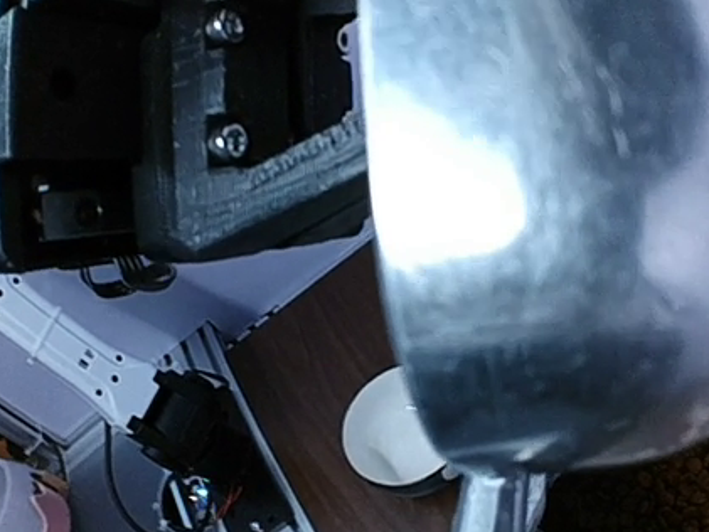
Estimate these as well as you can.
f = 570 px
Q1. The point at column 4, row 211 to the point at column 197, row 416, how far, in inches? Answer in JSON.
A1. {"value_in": 16.8}

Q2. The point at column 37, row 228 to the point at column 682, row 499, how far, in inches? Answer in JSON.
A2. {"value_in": 10.6}

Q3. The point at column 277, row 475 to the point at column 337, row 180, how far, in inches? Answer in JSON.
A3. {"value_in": 20.3}

